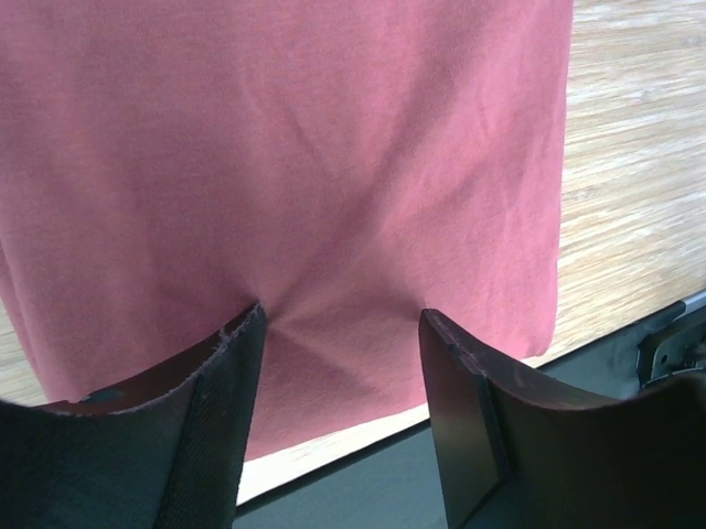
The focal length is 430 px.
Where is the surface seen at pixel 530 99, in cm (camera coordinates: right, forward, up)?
(7.2, 17.5, 6.8)

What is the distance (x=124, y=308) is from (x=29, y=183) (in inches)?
1.67

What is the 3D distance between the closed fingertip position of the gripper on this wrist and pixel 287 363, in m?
0.031

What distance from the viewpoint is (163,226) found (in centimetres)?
13.0

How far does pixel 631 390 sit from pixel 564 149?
0.186 metres

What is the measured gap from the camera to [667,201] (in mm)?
243

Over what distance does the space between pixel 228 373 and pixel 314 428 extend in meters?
0.084

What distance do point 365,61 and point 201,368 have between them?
108 millimetres

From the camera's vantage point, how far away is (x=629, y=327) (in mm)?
264

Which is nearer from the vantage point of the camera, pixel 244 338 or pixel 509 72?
pixel 244 338

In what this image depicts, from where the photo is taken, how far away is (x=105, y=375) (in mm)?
134

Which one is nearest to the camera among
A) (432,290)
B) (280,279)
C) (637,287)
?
(280,279)

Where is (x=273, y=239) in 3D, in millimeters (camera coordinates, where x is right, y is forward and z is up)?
(-27, 145, 9)

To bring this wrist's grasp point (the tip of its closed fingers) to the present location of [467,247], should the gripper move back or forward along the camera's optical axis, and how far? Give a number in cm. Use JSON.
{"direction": "forward", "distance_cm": 3.0}

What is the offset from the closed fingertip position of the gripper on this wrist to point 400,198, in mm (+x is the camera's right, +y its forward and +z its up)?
(21, 11, 43)

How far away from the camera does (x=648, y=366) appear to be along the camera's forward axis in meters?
0.272

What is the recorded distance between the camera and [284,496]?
185 millimetres

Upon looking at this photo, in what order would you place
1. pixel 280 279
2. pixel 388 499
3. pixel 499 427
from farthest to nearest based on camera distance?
pixel 388 499
pixel 280 279
pixel 499 427

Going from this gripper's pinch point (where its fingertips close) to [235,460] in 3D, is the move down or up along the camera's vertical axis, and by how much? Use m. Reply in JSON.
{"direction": "down", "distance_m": 0.033}

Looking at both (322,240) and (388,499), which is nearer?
(322,240)

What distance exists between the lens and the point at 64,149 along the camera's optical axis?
11.4cm

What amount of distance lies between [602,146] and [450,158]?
9.6 cm

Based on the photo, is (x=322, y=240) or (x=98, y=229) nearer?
(x=98, y=229)

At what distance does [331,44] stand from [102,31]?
0.208ft

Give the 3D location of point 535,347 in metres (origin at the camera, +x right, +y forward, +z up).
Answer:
(0.094, 0.223, -0.042)

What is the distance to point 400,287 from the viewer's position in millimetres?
172

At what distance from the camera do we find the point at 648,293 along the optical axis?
0.861 feet
